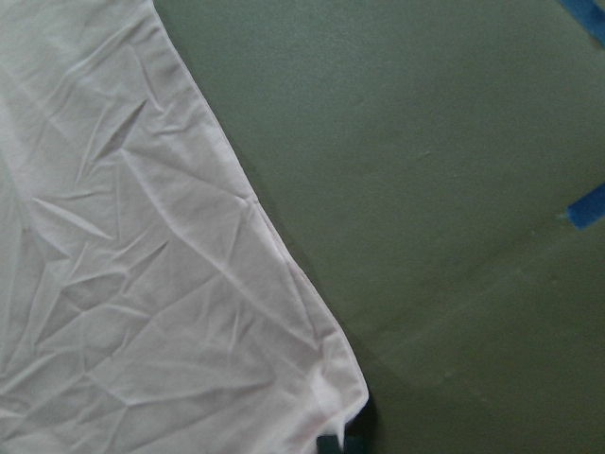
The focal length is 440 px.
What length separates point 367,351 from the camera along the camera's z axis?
0.596ft

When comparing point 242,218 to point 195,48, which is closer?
point 242,218

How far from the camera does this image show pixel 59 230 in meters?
0.225

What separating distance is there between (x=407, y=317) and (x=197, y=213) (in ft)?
0.353

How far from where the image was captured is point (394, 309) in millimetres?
182

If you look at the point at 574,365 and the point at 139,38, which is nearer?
the point at 574,365

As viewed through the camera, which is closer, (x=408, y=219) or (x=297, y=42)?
(x=408, y=219)

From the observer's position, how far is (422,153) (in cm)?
18.9

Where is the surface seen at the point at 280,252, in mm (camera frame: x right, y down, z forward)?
(-11, 12, 197)

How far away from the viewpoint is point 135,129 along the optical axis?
22.4 cm

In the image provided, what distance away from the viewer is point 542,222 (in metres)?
0.174

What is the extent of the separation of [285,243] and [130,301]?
81 millimetres

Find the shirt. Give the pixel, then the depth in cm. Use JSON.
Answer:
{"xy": [141, 284], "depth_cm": 21.0}

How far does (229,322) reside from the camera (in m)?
0.197

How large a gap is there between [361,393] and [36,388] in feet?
0.521

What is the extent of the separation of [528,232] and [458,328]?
0.048 meters

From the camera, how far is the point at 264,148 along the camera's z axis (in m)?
0.207

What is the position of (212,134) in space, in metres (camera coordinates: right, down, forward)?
(-0.045, -0.044, 0.214)
